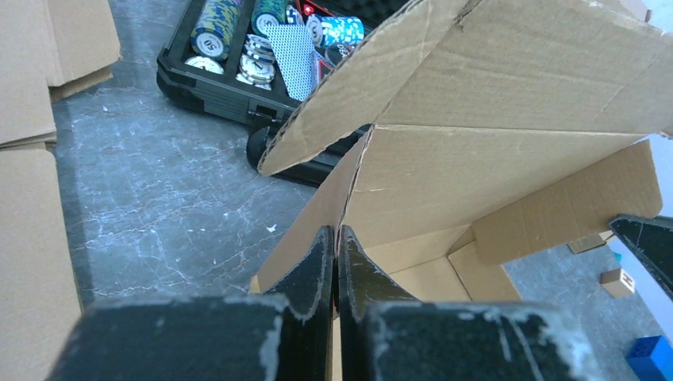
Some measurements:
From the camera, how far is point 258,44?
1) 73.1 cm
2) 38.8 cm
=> 2)
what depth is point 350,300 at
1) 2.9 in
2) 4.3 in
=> 1)
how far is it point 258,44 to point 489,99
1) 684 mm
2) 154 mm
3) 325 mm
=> 3)
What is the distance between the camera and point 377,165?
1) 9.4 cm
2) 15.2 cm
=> 2)
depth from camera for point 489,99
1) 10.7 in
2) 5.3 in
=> 2)
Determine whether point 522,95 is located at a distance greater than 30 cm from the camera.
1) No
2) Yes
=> 1)
